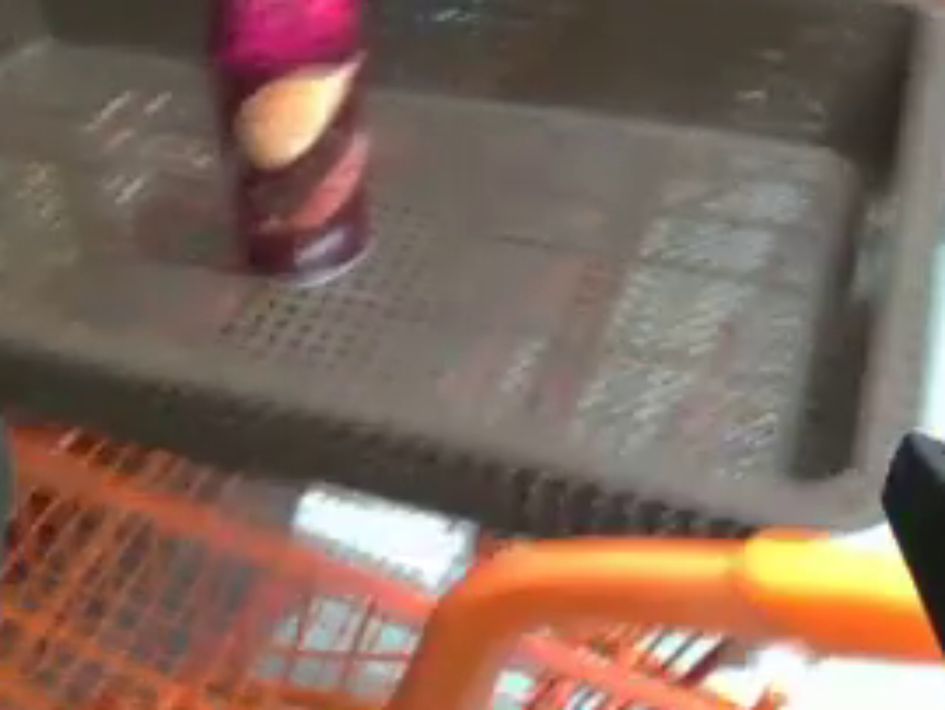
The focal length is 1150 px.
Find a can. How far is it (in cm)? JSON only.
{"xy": [299, 218], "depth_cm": 49.3}
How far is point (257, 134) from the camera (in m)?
0.472
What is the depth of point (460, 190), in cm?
54.1
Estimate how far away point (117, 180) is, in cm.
56.7
